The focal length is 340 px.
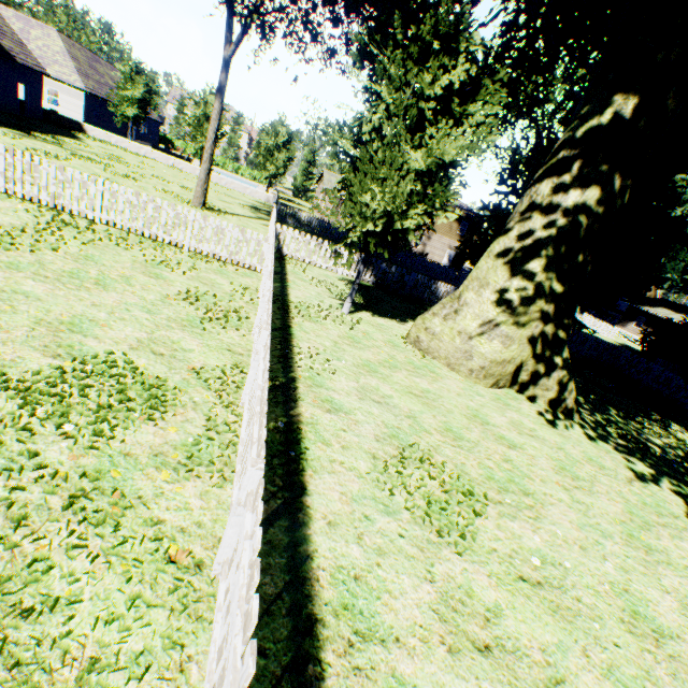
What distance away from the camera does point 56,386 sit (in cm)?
423

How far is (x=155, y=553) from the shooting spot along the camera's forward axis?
117 inches

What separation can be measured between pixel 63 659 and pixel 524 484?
20.8ft

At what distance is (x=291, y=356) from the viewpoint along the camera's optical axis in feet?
23.8

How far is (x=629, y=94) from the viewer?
7879mm

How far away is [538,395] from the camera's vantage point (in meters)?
10.4

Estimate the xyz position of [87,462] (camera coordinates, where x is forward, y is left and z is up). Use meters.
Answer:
(3.52, 2.63, -1.22)

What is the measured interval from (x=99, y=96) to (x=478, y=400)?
4865cm

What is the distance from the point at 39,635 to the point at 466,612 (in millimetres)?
3615

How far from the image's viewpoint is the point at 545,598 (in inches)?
161

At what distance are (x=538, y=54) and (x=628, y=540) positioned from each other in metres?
20.0

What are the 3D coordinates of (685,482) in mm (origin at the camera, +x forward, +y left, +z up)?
(9273, -9201, -3724)

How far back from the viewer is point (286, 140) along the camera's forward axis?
36562mm

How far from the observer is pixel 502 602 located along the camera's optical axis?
3.82m

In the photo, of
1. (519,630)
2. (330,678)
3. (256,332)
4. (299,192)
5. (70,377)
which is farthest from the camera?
(299,192)

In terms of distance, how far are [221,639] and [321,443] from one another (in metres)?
2.81

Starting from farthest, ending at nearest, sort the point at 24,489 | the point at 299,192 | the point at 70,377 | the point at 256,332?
1. the point at 299,192
2. the point at 256,332
3. the point at 70,377
4. the point at 24,489

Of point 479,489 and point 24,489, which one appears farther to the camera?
point 479,489

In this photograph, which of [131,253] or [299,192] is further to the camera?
[299,192]

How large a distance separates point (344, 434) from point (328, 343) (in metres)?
3.42

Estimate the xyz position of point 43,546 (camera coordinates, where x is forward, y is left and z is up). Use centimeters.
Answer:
(276, 241, -162)

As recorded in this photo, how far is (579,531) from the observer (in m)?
5.46

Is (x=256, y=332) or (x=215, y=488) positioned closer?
(x=215, y=488)
